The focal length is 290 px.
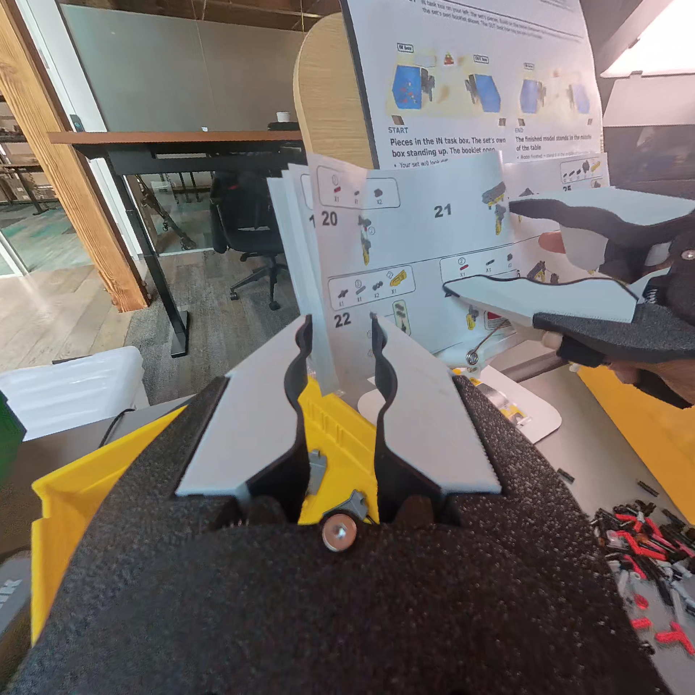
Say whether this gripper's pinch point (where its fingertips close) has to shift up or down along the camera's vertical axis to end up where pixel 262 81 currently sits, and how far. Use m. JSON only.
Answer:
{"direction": "up", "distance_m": 2.549}

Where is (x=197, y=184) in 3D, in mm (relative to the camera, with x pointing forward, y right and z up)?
(4207, -2159, 2353)

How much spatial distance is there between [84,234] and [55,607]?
2452 mm

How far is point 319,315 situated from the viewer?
6.53 inches

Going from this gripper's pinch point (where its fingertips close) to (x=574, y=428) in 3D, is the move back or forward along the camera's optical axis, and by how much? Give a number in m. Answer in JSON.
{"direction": "forward", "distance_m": 0.209}

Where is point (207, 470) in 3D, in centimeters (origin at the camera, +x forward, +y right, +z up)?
(6.6, -3.2, -2.8)

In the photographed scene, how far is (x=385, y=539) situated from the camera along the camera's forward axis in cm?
5.1

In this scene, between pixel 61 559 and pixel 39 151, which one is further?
pixel 39 151

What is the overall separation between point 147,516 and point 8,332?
282.9 cm

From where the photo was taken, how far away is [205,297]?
2295mm

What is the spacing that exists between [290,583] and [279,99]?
3883 millimetres

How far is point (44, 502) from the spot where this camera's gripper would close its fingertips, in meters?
0.251

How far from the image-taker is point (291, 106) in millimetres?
2978

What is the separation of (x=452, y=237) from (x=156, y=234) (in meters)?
4.083

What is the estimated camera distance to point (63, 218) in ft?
15.139

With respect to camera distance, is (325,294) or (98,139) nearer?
(325,294)

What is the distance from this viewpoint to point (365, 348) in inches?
7.22

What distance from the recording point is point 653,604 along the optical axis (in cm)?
22.5

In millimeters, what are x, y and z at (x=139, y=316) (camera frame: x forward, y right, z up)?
(2048, -1461, 220)

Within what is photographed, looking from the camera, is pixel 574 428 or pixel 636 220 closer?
pixel 636 220

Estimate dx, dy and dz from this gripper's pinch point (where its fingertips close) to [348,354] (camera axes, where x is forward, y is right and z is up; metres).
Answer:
(0.026, 0.001, -0.019)

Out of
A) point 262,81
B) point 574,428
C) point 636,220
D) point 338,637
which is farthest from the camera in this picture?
point 262,81

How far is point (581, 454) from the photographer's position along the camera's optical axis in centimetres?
33.3

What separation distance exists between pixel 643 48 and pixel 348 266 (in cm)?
59.5

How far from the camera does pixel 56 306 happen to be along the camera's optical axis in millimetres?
2203

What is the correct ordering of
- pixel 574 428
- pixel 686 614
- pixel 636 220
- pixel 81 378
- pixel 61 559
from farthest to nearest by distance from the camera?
pixel 81 378 → pixel 574 428 → pixel 686 614 → pixel 61 559 → pixel 636 220

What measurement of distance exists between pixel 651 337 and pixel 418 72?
0.207 m
